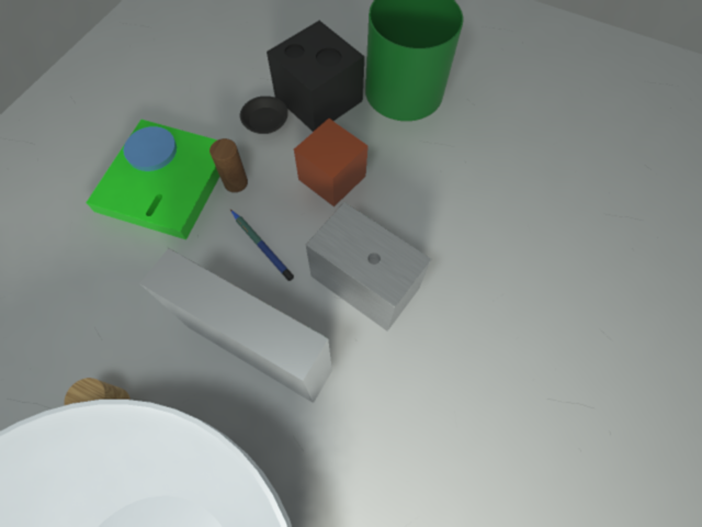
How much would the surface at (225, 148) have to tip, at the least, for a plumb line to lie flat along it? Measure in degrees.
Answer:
90
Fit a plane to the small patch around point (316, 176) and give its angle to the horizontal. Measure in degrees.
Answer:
90
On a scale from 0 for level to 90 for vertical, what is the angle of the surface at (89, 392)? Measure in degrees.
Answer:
0
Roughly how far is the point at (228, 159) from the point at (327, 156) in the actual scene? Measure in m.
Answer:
0.09
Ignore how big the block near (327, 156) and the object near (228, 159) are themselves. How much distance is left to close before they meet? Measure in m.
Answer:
0.05
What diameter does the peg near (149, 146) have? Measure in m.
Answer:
0.05
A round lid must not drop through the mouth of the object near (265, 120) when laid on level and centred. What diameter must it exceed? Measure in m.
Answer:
0.05
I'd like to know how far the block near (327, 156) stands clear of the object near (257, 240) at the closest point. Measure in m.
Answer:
0.07
